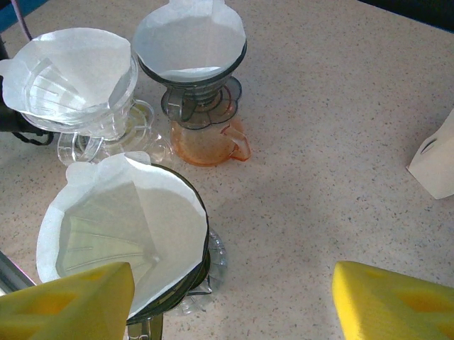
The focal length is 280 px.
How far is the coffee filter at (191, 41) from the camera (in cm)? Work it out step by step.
Actual size ≈ 10.4 cm
Edges: (133, 41), (245, 41)
Size in the image = 245 - 133 = 112 px
Depth = focal length × actual size / size in the image = 280 × 10.4 / 112 = 26.0 cm
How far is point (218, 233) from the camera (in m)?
0.352
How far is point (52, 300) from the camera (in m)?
0.071
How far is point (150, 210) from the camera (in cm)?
21.8
